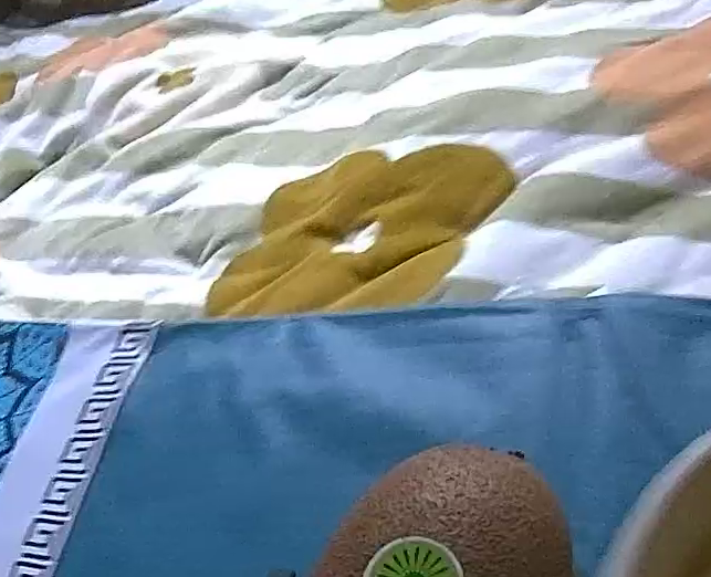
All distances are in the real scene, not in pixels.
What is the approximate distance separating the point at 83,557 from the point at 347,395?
152 millimetres

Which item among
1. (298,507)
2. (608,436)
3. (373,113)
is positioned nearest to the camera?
(608,436)

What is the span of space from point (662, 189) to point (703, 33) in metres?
0.27

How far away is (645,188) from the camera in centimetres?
71.9

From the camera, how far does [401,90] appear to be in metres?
0.94

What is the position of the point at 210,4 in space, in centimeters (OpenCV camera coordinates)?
(-23.6, -46.1, 126.7)

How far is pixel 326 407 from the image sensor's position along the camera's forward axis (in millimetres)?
389

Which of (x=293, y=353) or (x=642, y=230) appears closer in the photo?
(x=293, y=353)

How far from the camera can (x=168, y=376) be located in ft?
1.45

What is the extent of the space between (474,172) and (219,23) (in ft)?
2.06

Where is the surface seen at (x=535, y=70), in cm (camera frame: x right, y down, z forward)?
(19.7, -24.8, 88.6)

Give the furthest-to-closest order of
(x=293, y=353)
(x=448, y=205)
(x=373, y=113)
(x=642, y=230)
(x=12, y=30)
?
(x=12, y=30), (x=373, y=113), (x=448, y=205), (x=642, y=230), (x=293, y=353)

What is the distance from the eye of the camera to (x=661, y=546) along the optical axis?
25.8cm

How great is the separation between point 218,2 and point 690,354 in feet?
3.66

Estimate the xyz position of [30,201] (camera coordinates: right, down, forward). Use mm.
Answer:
(-453, -129, 1087)

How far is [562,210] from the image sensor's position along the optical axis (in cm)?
72.7

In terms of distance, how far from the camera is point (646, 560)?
0.25 metres

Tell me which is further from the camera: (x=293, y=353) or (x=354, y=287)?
(x=354, y=287)

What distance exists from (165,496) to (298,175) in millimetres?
581

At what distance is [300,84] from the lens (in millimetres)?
1055

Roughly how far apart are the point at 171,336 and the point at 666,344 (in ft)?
0.88

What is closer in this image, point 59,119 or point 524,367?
point 524,367

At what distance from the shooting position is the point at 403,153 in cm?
84.3
